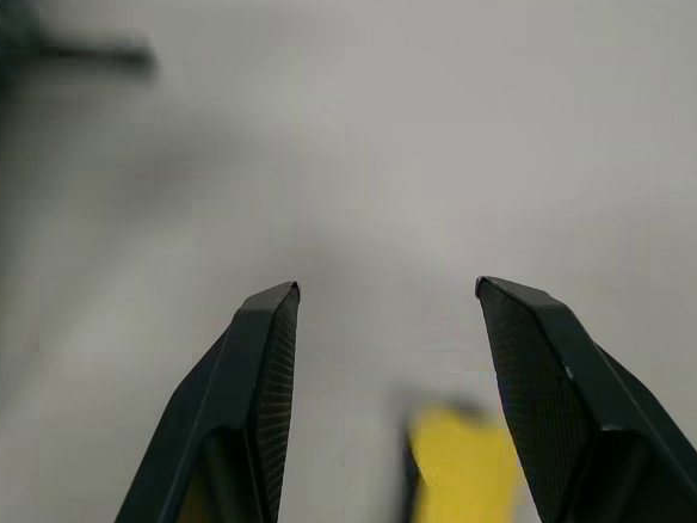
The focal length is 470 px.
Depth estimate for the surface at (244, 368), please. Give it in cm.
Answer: Approximately 6.8 cm.
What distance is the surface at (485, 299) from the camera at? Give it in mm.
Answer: Approximately 103 mm.
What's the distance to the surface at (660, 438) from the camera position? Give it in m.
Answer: Approximately 0.060 m.
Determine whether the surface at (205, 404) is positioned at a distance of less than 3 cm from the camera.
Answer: No.
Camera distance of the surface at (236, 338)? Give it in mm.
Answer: Approximately 73 mm.
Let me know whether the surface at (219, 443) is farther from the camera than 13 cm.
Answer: No.
